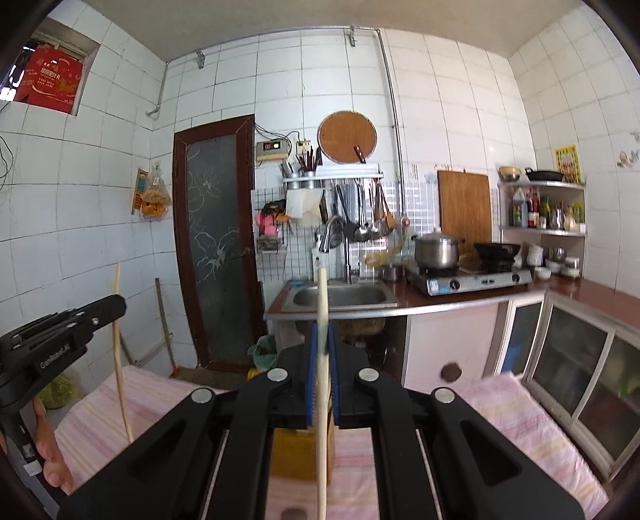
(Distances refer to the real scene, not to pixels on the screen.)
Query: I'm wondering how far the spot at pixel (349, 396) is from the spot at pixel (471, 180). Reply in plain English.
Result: The distance of the spot at pixel (471, 180) from the spot at pixel (349, 396) is about 5.9 feet.
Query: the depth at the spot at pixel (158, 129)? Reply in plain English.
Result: The spot at pixel (158, 129) sits 4.7 feet from the camera.
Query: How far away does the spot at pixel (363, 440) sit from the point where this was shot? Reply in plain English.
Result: The image puts the spot at pixel (363, 440) at a depth of 1.1 feet.
